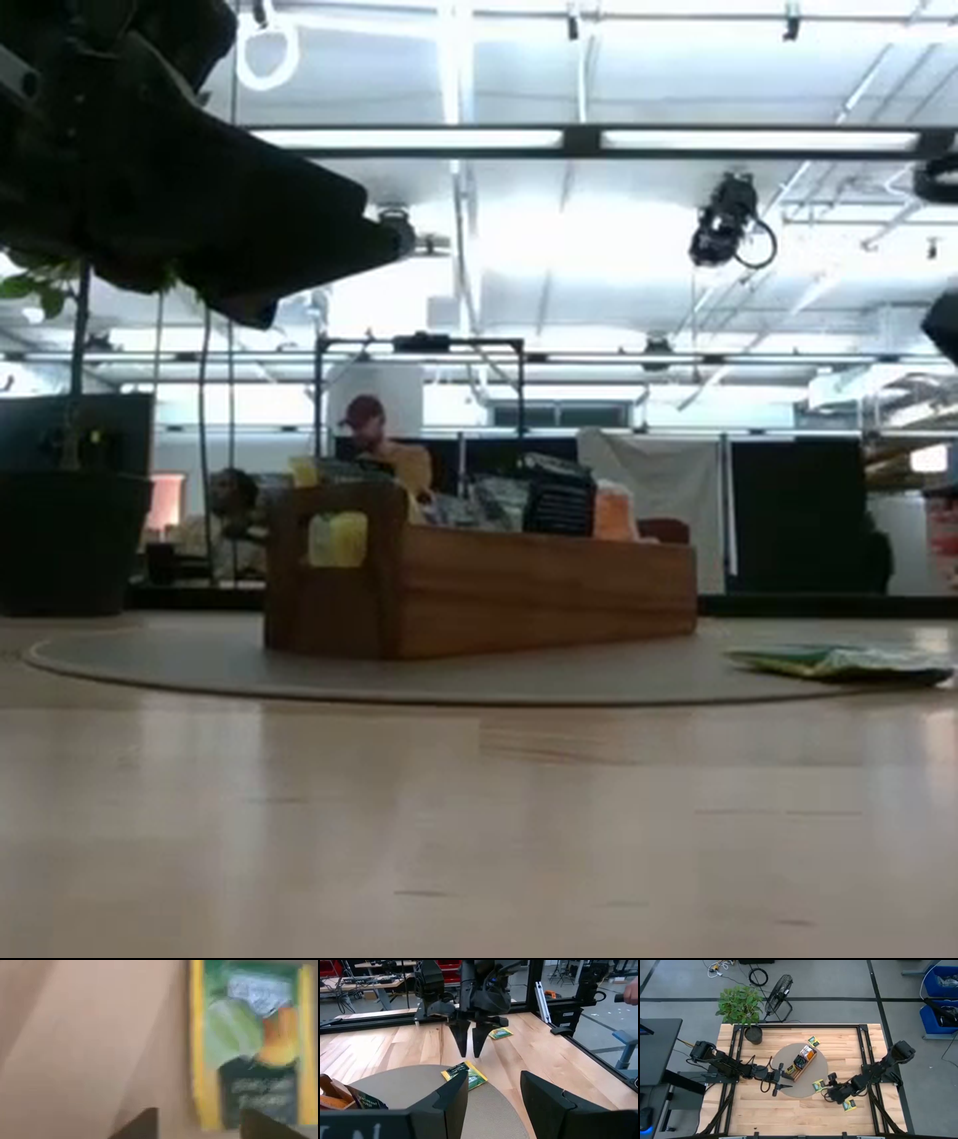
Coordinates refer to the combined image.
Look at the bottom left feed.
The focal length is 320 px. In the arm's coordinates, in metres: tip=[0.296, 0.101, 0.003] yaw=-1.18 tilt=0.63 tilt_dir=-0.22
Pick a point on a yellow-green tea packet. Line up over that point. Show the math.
Yellow-green tea packet: at (256, 1046)
Where the gripper would land: (182, 1120)
Gap right in the picture ≈ 0.030 m
Gap up in the picture ≈ 0.032 m
Picture right, in the arm's axes = (cos(yaw), sin(yaw)) = (cos(-1.18), sin(-1.18)) = (0.381, -0.925)
Picture up, in the arm's axes = (-sin(yaw), cos(yaw)) = (0.925, 0.381)
Move = gap right × picture right + gap up × picture up = 0.030 × (0.381, -0.925) + 0.032 × (0.925, 0.381) = (0.041, -0.016) m
Target = tip + move = (0.296, 0.101) + (0.041, -0.016) = (0.337, 0.085) m
Length of the move = √(0.041² + (-0.016)²) = 0.044 m
Already lined up (within 0.02 m)? 0.044 ≥ 0.02, so no
